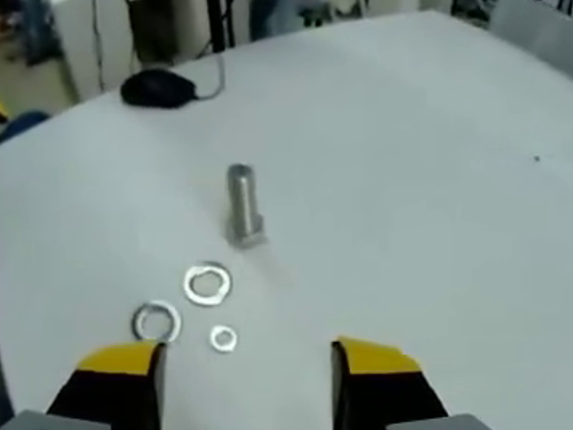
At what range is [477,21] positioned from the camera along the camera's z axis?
3.12 m

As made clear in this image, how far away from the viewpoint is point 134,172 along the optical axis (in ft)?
1.05

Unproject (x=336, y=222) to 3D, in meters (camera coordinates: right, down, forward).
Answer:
(0.042, 0.006, 0.285)

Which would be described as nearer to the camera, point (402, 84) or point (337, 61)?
point (402, 84)

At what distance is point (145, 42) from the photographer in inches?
78.88

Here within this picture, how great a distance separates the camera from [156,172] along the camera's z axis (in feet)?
1.05

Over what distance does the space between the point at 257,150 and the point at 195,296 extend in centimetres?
17.4

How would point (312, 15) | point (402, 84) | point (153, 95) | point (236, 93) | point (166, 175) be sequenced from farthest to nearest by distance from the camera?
point (312, 15), point (402, 84), point (236, 93), point (153, 95), point (166, 175)

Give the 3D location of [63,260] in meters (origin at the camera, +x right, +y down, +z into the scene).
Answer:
(-0.187, 0.042, 0.243)

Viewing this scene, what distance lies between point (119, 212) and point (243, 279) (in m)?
0.13

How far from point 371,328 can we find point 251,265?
100 mm

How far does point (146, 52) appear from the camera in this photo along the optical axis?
6.742 ft

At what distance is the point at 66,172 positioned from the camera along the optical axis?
12.53 inches

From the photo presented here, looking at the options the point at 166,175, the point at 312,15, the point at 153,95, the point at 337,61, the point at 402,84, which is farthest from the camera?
the point at 312,15

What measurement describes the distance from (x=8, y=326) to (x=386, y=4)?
350.4 centimetres

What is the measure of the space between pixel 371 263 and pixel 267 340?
10.0 cm

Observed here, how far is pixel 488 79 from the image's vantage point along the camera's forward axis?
1.723 feet

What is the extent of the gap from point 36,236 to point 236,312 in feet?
0.68

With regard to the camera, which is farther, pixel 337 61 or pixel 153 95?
pixel 337 61

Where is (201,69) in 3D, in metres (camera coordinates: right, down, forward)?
(-0.128, -0.226, 0.484)

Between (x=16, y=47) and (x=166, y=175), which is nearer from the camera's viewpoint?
(x=166, y=175)

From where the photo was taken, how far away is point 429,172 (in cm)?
33.4

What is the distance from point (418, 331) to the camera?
0.22m
